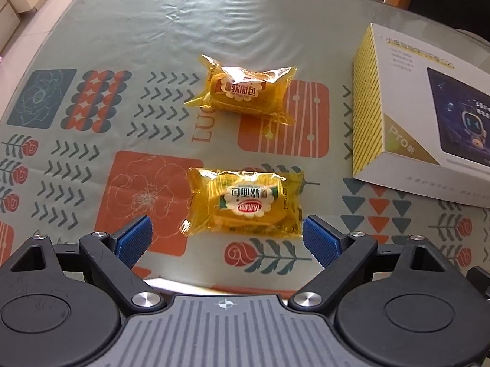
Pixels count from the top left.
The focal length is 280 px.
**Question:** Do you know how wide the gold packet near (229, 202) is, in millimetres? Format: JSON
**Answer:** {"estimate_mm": 56}

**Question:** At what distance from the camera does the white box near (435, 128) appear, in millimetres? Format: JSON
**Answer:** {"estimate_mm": 217}

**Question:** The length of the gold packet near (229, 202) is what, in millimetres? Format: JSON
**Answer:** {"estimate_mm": 100}

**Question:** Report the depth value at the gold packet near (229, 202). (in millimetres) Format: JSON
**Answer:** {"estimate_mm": 228}

